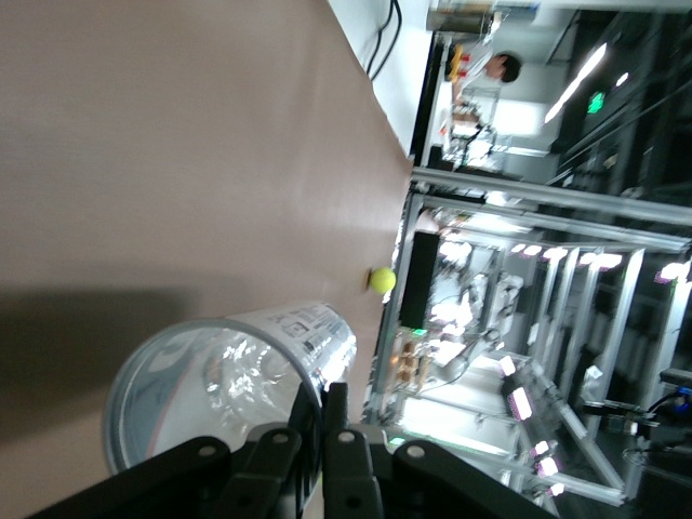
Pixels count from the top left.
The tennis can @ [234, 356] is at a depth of 22.5cm.
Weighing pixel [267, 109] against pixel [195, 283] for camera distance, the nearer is pixel [195, 283].
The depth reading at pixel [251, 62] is 34.4cm.
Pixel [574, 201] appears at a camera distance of 122.6cm.
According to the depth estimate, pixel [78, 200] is 21.3cm from the camera.
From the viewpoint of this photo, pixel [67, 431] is 23.5cm away.
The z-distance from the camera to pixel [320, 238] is 62.0cm.
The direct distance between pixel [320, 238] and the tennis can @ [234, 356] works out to 40.4cm.
